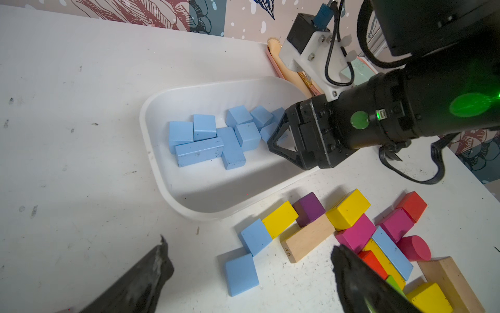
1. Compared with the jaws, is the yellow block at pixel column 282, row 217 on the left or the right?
right
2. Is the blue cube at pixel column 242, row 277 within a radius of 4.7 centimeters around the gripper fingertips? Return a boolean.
false
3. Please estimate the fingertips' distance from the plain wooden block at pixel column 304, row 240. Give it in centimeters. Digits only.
15.0
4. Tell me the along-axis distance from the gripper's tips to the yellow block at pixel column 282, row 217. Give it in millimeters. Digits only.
105
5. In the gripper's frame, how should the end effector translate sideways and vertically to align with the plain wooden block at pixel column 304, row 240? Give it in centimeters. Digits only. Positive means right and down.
7.0, 10.1
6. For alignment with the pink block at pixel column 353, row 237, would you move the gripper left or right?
right
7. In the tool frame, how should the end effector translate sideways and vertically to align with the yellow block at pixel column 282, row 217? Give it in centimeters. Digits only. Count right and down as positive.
4.3, 8.4
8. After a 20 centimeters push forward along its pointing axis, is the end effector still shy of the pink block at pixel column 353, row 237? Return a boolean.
false
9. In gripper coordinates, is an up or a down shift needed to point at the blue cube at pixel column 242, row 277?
down
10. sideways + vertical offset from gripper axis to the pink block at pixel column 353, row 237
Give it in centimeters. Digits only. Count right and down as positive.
14.2, 11.6
